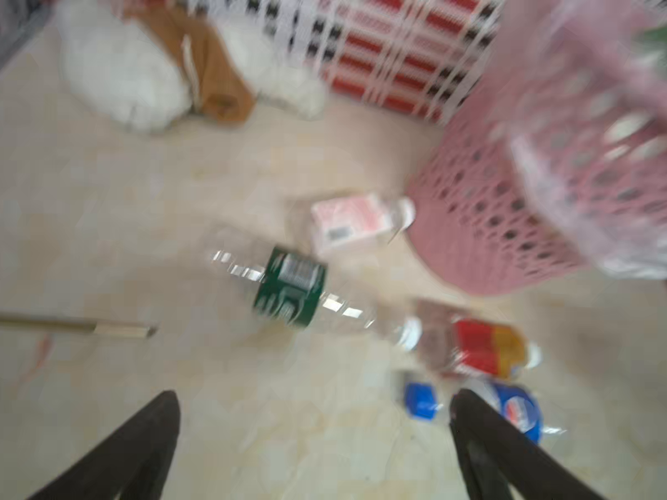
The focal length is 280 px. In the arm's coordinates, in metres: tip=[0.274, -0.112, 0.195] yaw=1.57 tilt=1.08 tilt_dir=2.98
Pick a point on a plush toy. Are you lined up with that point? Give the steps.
Plush toy: pixel (123, 75)
Going straight down, the gripper lands at: (253, 430)
Gap right in the image ≈ -0.170 m
Gap up in the image ≈ 0.277 m
Image right, in the arm's axes = (cos(yaw), sin(yaw)) = (cos(1.57), sin(1.57)) = (0.001, 1.000)
Image up, in the arm's axes = (-sin(yaw), cos(yaw)) = (-1.000, 0.001)
Move = gap right * image right + gap up * image up = -0.170 * (0.001, 1.000) + 0.277 * (-1.000, 0.001) = (-0.277, -0.170) m
New position = tip + move = (0.274, -0.112) + (-0.277, -0.170) = (-0.003, -0.282) m
Distance to move = sqrt((-0.277)^2 + (-0.170)^2) = 0.325 m
Lined up (within 0.02 m)? 0.325 >= 0.02, so no
